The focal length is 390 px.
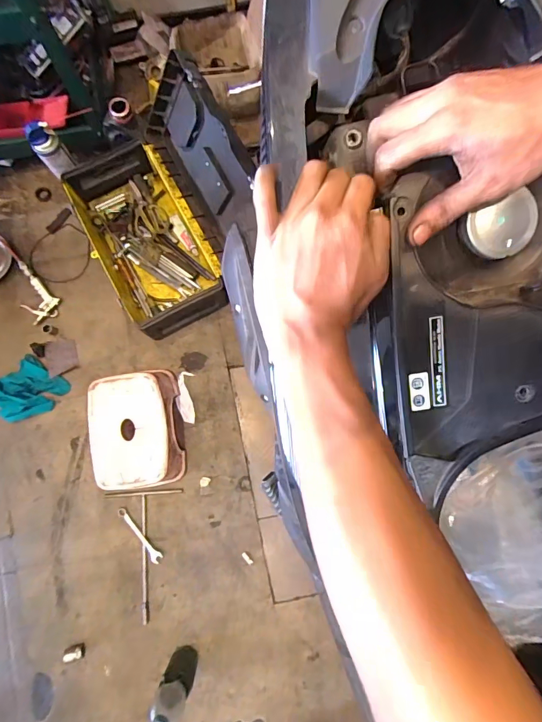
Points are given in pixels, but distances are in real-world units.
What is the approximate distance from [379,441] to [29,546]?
113.8 centimetres

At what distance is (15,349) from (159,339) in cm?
38.6

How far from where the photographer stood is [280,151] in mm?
288

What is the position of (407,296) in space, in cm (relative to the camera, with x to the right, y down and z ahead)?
(10.4, -4.9, 30.0)

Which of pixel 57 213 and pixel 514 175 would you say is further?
pixel 57 213

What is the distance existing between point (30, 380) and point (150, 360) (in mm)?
314

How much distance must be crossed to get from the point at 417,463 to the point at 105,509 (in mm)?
944

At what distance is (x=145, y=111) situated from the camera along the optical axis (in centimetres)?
123.0

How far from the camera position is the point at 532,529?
0.413m

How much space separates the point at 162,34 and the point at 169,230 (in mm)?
687

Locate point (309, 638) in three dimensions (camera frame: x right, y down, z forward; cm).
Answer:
(9.8, 69.9, 98.8)

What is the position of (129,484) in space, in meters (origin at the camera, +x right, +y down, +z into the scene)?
(-0.321, 0.279, 0.886)

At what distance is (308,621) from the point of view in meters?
0.990

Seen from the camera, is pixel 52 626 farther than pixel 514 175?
Yes

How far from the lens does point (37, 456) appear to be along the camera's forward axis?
1047 millimetres

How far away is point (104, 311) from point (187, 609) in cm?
83.6

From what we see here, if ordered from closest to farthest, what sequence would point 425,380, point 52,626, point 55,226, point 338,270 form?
point 338,270 → point 425,380 → point 52,626 → point 55,226

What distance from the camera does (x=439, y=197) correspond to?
0.270 m

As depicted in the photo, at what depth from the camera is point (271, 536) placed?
1028mm

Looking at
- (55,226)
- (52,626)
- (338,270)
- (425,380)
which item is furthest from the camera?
(55,226)

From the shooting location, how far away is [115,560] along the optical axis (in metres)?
1.012

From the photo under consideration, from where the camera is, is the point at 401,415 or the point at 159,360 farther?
the point at 159,360

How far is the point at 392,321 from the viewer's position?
305mm
